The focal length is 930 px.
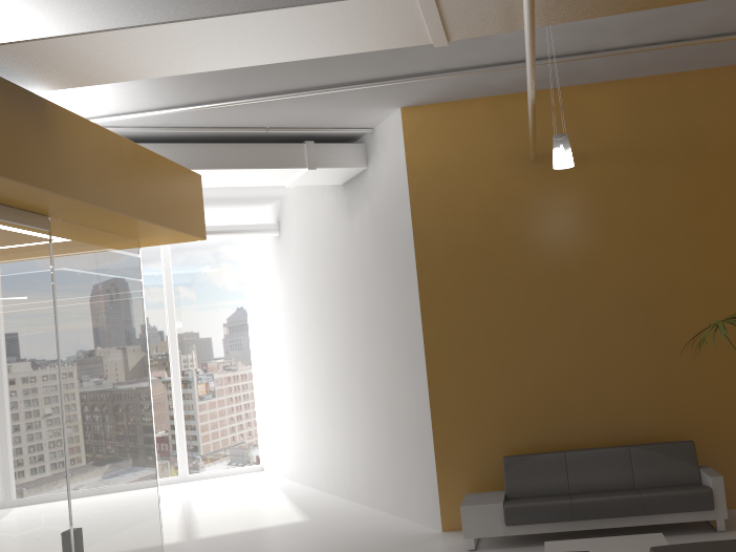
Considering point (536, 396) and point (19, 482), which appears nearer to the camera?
point (19, 482)

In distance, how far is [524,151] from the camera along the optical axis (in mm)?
9720

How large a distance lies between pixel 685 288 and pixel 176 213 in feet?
16.9

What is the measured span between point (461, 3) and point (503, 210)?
4.12 meters

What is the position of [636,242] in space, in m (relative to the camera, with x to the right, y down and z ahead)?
(2.78, -0.34, 9.45)

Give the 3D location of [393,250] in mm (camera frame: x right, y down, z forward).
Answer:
(291, -287, 10422)

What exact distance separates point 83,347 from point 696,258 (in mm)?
5967

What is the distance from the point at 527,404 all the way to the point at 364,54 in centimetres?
393

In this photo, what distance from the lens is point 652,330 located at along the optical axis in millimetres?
9360

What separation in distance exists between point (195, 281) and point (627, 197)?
966cm

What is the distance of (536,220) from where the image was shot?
9.65m

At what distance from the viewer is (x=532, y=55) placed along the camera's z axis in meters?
6.11

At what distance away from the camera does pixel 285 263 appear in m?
14.8

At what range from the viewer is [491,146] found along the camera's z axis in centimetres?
979

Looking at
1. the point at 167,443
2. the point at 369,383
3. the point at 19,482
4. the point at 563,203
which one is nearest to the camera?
the point at 19,482

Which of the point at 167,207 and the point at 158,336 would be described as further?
the point at 158,336

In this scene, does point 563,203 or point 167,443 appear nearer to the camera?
point 563,203

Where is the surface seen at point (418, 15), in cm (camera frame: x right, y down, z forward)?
(33, -166, 594)

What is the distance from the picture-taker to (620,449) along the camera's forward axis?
29.5 feet

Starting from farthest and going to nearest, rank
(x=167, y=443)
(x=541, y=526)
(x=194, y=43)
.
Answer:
(x=167, y=443), (x=541, y=526), (x=194, y=43)

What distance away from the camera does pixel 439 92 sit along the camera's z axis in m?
9.54

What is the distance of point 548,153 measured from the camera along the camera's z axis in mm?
9671

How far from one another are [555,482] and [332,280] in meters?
4.70
